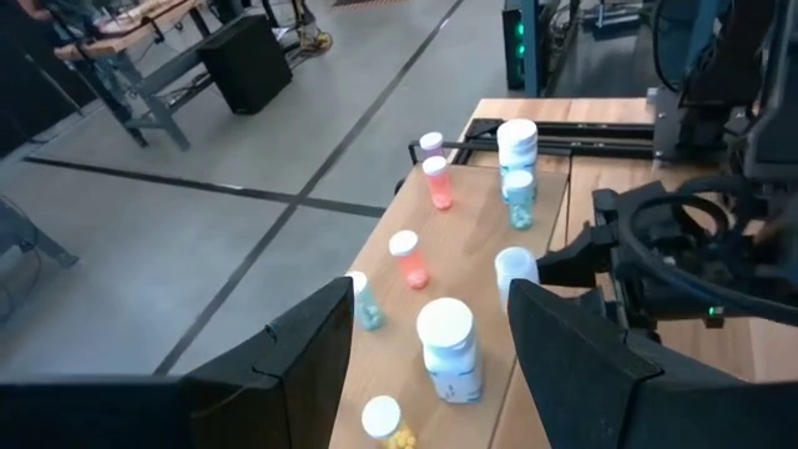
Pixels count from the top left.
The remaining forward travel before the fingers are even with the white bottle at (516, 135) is 0.31 meters.
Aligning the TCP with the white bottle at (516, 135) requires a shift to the right.
